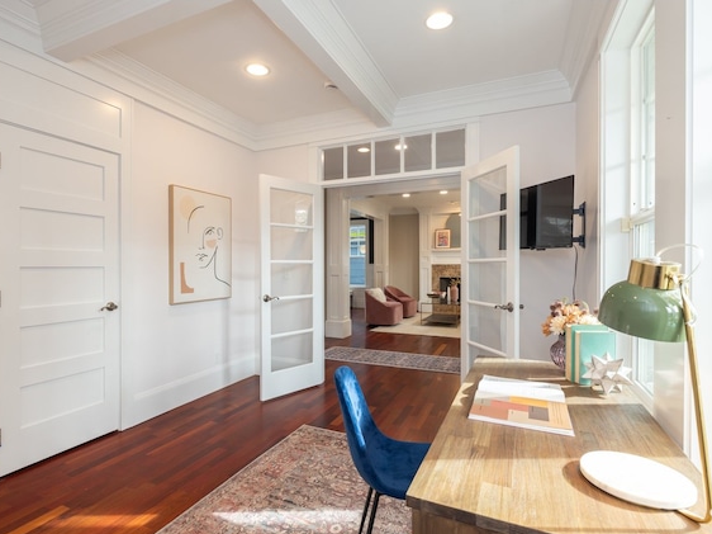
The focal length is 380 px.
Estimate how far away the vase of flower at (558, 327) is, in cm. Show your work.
Endpoints: (596, 309), (554, 363)
Physical span ~ 30.4 cm
Apparent span = sqrt((596 - 554)**2 + (363 - 309)**2) = 68 px
Depth = focal length * physical span / apparent span = 380 * 30.4 / 68 = 169.9 cm
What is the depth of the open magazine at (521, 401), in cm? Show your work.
Endpoints: (469, 410), (573, 428)
Physical span ~ 35.5 cm
Apparent span = sqrt((573 - 469)**2 + (428 - 410)**2) = 106 px
Depth = focal length * physical span / apparent span = 380 * 35.5 / 106 = 127.3 cm
